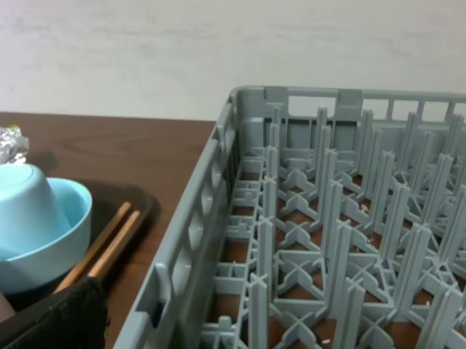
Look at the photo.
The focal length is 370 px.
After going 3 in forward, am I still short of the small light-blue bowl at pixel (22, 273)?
Yes
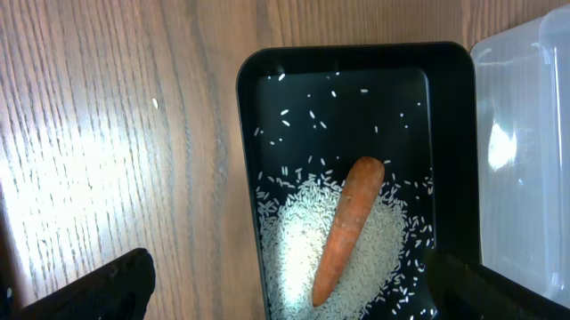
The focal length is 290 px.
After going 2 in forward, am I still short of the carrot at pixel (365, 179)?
Yes
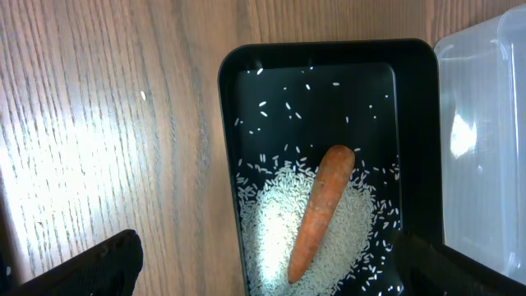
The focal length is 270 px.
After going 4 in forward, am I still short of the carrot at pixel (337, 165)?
Yes
